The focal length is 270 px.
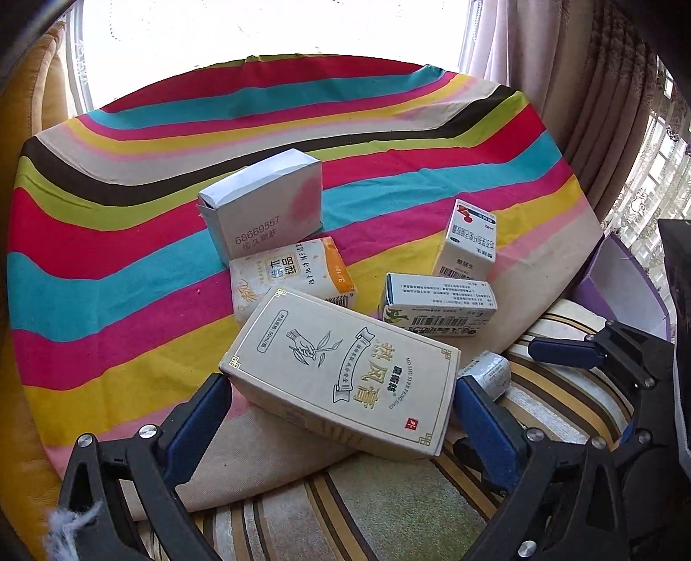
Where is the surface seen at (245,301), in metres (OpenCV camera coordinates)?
(-0.055, 0.002, 0.146)

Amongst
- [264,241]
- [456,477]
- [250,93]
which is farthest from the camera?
[250,93]

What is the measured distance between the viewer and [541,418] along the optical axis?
0.112 m

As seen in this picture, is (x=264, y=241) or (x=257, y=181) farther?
(x=264, y=241)

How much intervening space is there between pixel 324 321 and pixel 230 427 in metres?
0.086

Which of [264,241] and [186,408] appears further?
[264,241]

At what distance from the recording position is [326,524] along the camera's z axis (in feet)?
0.306

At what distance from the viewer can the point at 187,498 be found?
0.326 feet

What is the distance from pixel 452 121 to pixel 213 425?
0.620 meters

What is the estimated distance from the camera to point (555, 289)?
0.209 m

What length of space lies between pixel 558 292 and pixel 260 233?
11.24 inches

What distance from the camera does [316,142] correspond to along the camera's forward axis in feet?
1.149

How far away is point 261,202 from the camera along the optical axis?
159mm

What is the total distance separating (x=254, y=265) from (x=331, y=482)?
137 millimetres

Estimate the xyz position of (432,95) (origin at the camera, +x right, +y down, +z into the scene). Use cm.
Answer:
(22.0, -48.6, 47.2)

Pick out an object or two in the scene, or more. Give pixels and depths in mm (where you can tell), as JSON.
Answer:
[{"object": "orange-and-white tissue pack", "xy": [289, 272], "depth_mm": 161}, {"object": "grey-white numbered box", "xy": [263, 211], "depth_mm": 165}, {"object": "large cream box", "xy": [346, 366], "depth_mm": 104}, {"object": "rainbow-striped cloth", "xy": [108, 258]}]

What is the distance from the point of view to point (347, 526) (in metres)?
0.091

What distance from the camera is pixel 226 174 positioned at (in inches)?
11.25
